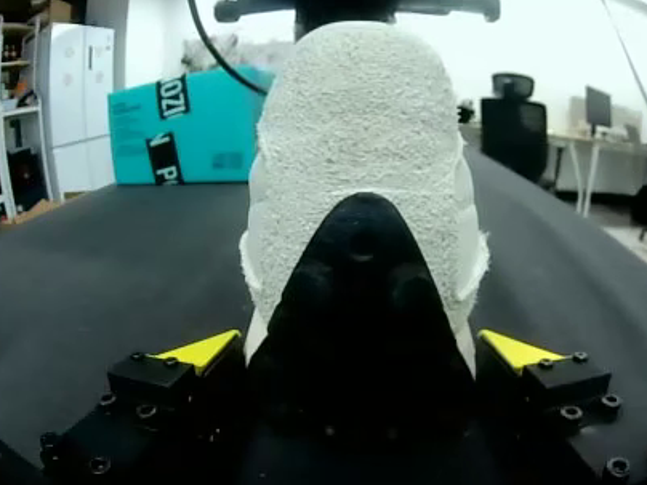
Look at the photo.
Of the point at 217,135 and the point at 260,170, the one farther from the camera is the point at 217,135.
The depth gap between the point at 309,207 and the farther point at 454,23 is 239.0 cm.
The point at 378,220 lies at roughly 7.5 cm from the camera.
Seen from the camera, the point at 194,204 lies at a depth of 36.7 cm.
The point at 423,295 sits 7.3 cm from the camera.
